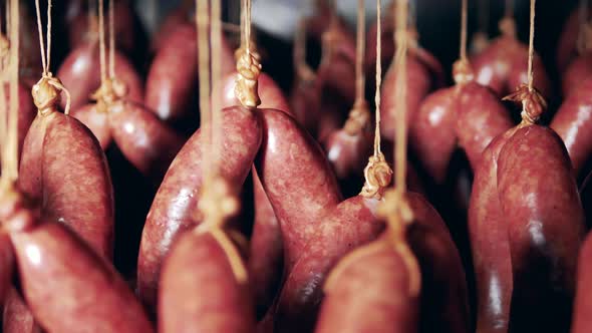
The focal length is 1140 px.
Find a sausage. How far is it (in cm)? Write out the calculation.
Location: (188, 191)
Edges: (137, 293), (250, 110)
Span in pixels = √((250 - 137)² + (293 - 110)²) = 215 px
Real span ≈ 12.5 cm
Depth = focal length × real span / span in pixels = 1140 × 12.5 / 215 = 66.3 cm
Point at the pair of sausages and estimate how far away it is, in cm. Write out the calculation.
Location: (457, 125)
Edges: (416, 154), (497, 97)
Span in pixels = √((497 - 416)² + (154 - 97)²) = 99 px
Real span ≈ 7.2 cm
Depth = focal length × real span / span in pixels = 1140 × 7.2 / 99 = 82.9 cm
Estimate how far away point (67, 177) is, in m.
0.66
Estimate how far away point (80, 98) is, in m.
0.90
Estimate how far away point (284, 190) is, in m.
0.70
